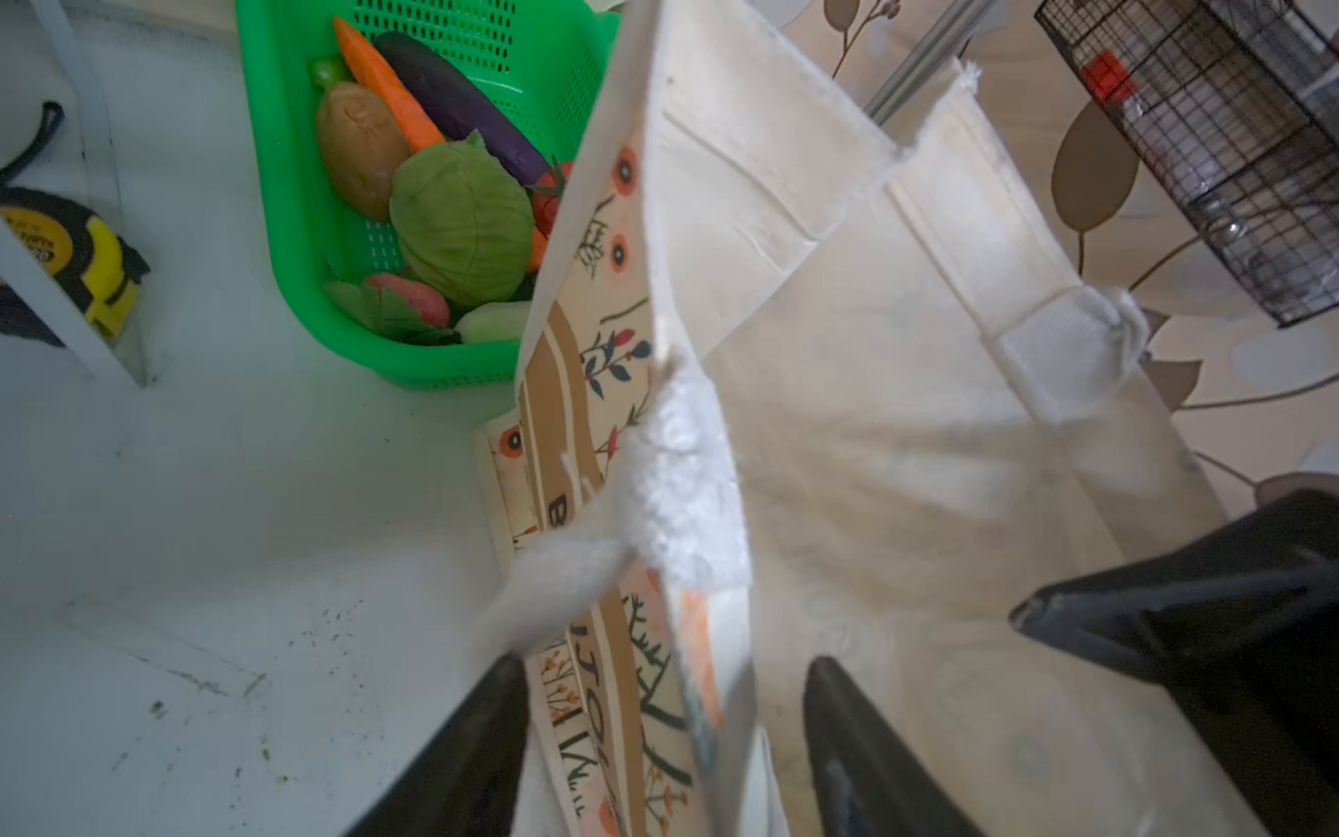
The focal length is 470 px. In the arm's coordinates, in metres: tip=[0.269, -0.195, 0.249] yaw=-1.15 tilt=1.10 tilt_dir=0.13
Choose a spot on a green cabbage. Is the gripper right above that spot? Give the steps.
Green cabbage: pixel (462, 219)
Where the gripper would land: (664, 688)
Offset right in the image ≈ -0.069 m
Offset up in the image ≈ 0.245 m
Image right, in the arm's axes = (cos(yaw), sin(yaw)) = (cos(-1.15), sin(-1.15)) = (0.408, -0.913)
Image up, in the arm's axes = (-sin(yaw), cos(yaw)) = (0.913, 0.408)
Move = offset right · image right + offset up · image up = -0.069 · (0.408, -0.913) + 0.245 · (0.913, 0.408) = (0.196, 0.163) m
New position = tip + move = (0.269, -0.195) + (0.196, 0.163) = (0.465, -0.032) m
Distance to move = √(0.196² + 0.163²) = 0.255 m
Lined up (within 0.02 m)? 0.255 ≥ 0.02, so no
